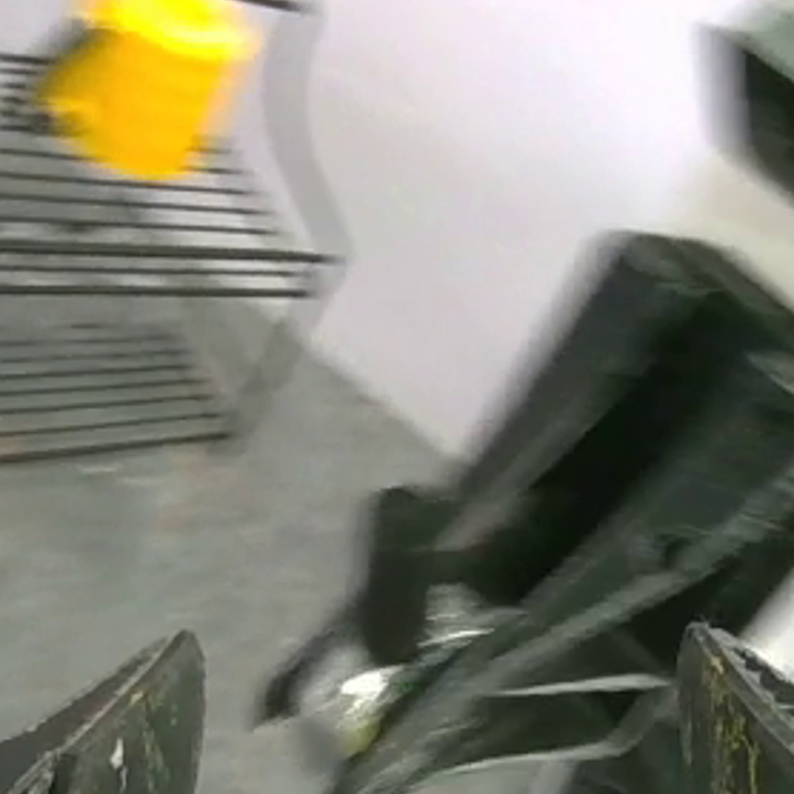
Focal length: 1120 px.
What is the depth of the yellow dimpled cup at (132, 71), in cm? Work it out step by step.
True span ≈ 8.4 cm
Endpoints: (73, 51), (227, 104)
Span in the image = √((227 - 73)² + (104 - 51)²) = 163 px
Distance from the camera = focal length · true span / span in the image = 1120 · 8.4 / 163 = 57.7 cm
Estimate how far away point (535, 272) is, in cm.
80.5
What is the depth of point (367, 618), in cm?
21.9
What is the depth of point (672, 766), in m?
0.56
